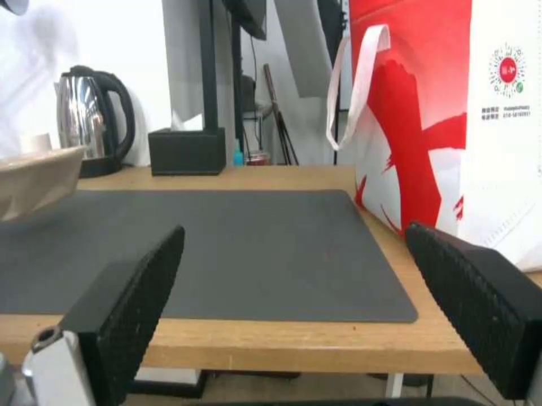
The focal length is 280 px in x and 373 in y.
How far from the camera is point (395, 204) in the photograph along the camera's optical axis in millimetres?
395

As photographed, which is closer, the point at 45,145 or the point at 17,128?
the point at 45,145

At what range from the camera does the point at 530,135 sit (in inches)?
12.20

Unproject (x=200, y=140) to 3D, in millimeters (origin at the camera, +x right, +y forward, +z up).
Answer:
(-204, 782, 138)

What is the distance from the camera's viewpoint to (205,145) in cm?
78.7

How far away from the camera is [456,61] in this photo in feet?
0.988

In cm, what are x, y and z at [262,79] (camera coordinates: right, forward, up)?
(-11.8, 327.3, 111.4)

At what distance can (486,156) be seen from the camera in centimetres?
31.1

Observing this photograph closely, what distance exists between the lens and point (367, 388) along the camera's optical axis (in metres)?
1.221

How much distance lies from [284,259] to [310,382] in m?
1.016

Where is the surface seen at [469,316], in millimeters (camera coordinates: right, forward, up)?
(62, 87, -26)

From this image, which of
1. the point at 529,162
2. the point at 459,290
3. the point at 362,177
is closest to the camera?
the point at 459,290

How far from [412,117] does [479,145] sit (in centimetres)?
7.3

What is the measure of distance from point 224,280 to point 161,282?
260 mm

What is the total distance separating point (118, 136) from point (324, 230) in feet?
2.433

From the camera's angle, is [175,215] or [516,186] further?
[175,215]

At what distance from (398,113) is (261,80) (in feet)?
10.190

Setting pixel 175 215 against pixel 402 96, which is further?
pixel 175 215

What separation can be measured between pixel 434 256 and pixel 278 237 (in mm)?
358

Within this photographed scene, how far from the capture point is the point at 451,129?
0.314 m

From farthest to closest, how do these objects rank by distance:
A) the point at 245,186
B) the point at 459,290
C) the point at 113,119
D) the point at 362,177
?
1. the point at 113,119
2. the point at 245,186
3. the point at 362,177
4. the point at 459,290

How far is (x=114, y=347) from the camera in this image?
0.070 metres

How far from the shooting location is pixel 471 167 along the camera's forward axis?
0.313m
